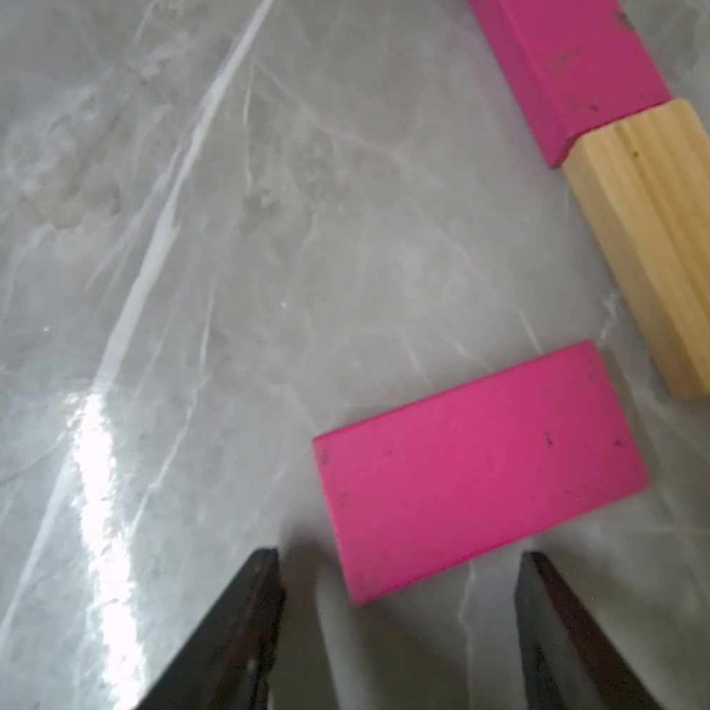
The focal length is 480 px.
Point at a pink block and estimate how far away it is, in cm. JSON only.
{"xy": [450, 477], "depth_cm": 9.1}
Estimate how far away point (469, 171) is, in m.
0.12
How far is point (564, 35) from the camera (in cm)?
11.7
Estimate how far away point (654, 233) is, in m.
0.10
